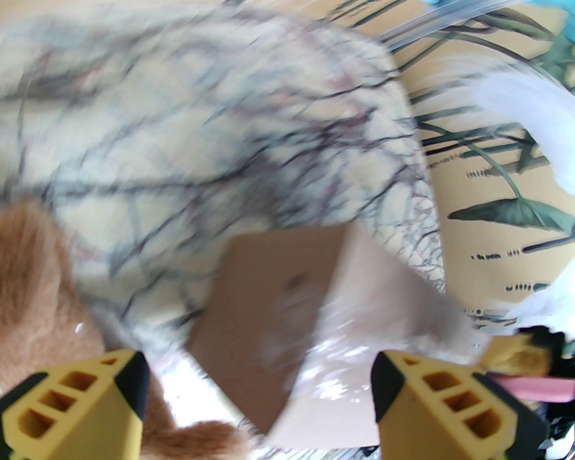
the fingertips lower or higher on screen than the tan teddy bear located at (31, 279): Lower.
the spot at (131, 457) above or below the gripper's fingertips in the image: Below.
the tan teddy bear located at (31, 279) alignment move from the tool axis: Left: 0.10 meters, up: 0.01 meters.
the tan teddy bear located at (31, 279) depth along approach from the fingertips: 0.03 meters.
